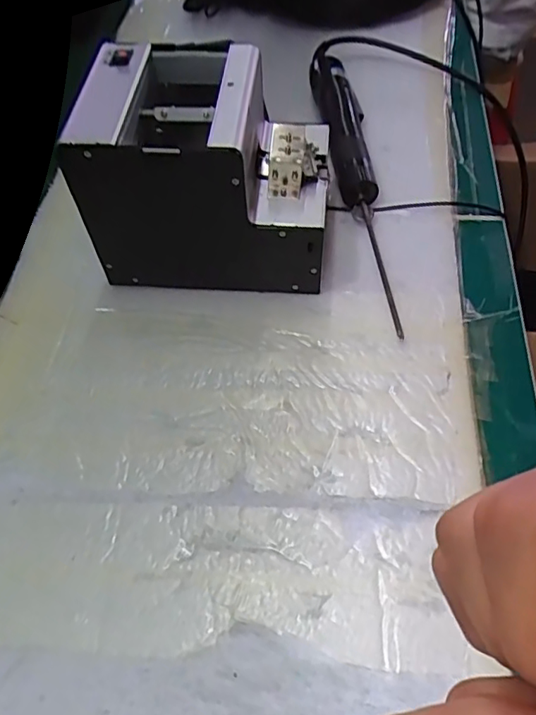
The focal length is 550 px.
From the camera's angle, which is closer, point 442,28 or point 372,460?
point 372,460

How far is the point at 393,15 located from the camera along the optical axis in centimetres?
67.3

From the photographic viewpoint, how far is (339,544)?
1.143ft

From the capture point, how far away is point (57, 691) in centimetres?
31.1

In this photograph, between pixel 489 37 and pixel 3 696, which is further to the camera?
pixel 489 37

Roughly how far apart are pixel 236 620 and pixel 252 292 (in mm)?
250

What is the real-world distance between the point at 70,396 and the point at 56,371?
0.088ft

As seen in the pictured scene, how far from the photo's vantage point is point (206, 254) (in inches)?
17.08

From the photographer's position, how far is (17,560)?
35.3cm

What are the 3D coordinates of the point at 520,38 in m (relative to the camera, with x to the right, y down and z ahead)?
(0.523, -0.660, 1.141)

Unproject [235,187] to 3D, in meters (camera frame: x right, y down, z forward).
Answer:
(-0.022, -0.115, 0.374)

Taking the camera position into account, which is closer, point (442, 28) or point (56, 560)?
point (56, 560)

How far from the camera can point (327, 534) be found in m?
0.353

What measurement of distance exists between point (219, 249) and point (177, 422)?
137mm

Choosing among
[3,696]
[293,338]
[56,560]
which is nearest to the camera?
[3,696]

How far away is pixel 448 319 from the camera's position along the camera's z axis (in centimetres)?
43.9

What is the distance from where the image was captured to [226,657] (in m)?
0.318

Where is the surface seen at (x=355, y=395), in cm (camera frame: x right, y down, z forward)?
(6.5, 2.8, 40.6)

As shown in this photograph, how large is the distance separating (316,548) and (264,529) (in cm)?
3.5

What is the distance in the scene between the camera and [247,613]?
33.0cm

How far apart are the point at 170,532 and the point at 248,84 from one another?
1.023ft

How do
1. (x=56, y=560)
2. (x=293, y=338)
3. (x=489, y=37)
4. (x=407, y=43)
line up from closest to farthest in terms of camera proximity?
1. (x=56, y=560)
2. (x=293, y=338)
3. (x=407, y=43)
4. (x=489, y=37)

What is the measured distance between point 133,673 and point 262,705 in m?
0.075
